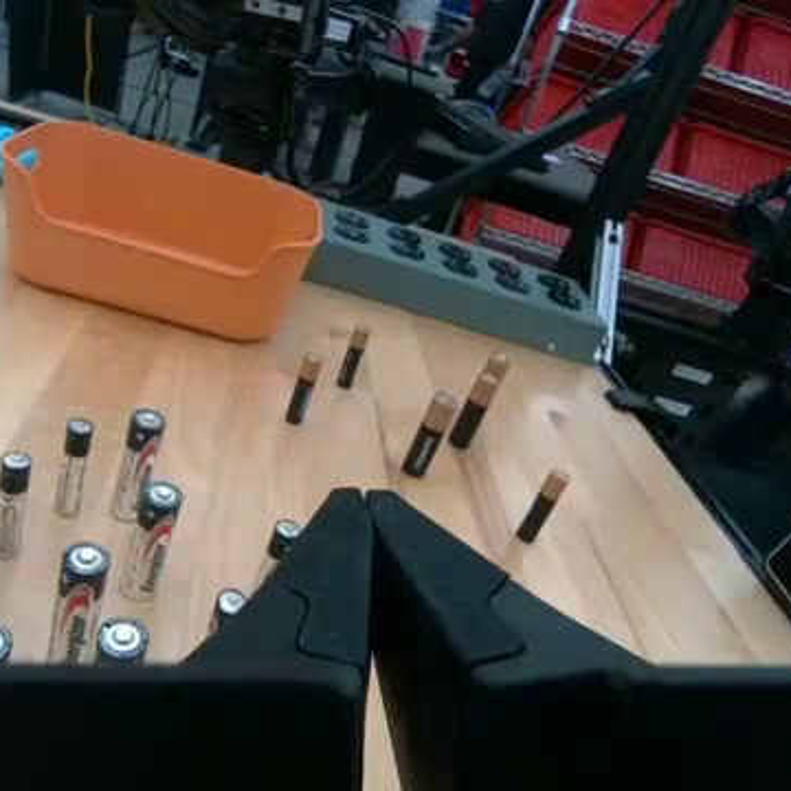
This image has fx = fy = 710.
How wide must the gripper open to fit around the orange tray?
184 millimeters.
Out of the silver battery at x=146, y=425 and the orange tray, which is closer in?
The silver battery.
